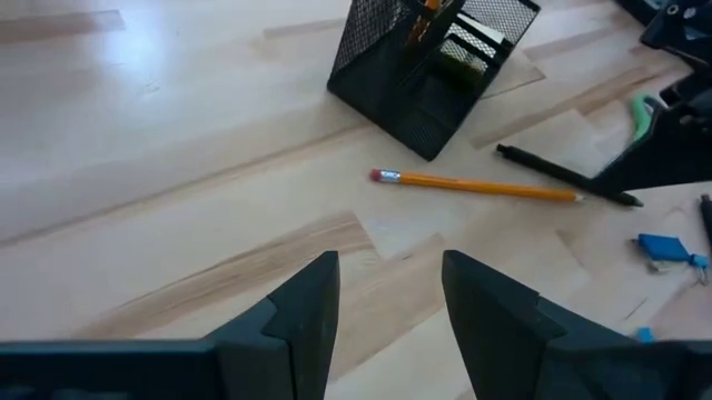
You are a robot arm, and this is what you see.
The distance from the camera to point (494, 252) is 25.7 cm.
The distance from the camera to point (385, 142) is 27.9 cm.
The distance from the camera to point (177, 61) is 26.3 cm.
